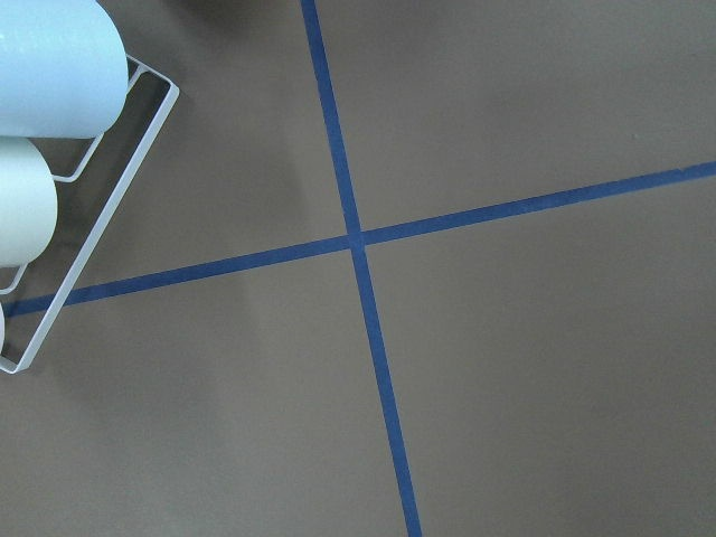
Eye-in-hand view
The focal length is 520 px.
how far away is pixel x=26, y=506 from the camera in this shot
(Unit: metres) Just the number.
0.371
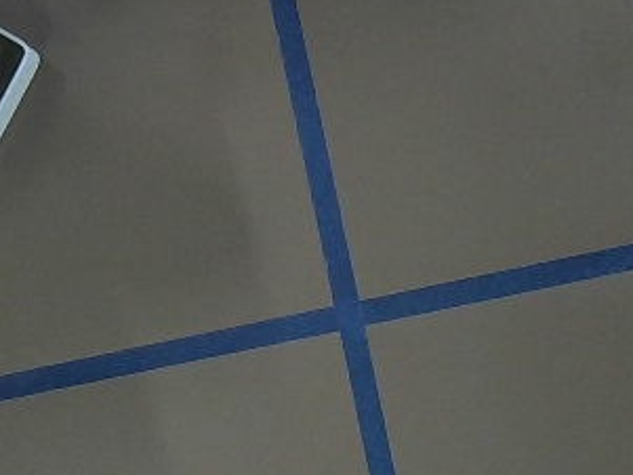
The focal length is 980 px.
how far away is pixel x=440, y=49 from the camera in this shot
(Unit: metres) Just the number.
0.388
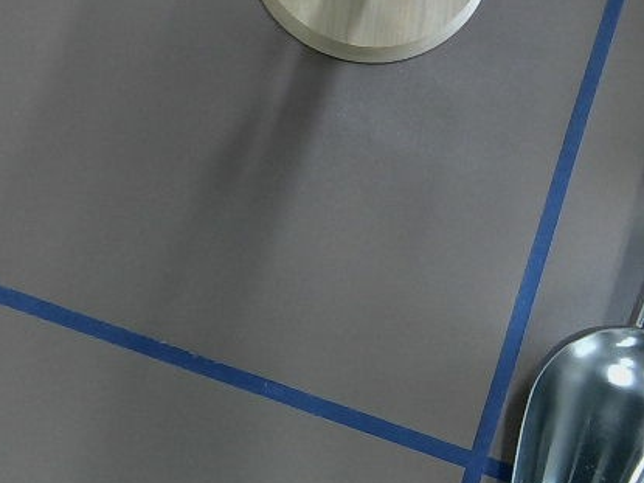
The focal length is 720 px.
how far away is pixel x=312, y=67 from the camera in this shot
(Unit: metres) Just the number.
0.431
